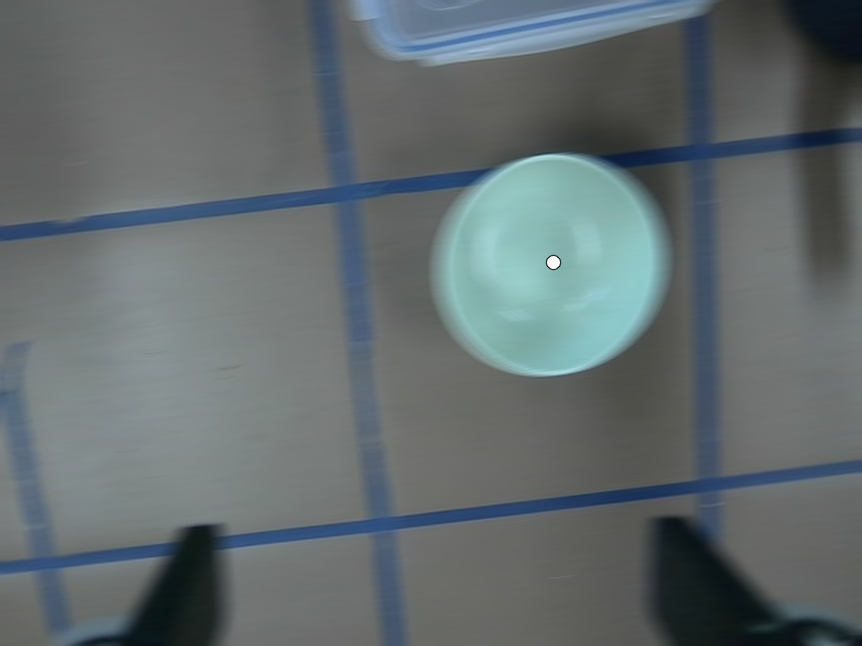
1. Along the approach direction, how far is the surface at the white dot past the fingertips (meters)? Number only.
0.324
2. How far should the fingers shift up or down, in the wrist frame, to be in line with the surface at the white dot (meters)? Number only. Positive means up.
0.035
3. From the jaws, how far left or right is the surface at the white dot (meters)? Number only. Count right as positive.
0.104
